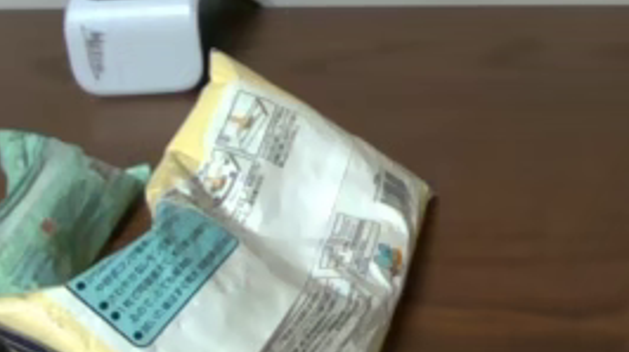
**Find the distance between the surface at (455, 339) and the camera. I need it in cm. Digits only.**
31.8

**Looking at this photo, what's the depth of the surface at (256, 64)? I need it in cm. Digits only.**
54.4

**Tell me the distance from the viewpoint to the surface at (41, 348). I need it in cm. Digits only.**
23.2

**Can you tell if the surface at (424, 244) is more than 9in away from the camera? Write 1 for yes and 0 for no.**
1

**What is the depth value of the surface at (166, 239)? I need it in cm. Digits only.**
25.8

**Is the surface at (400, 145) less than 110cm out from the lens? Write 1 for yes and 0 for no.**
1

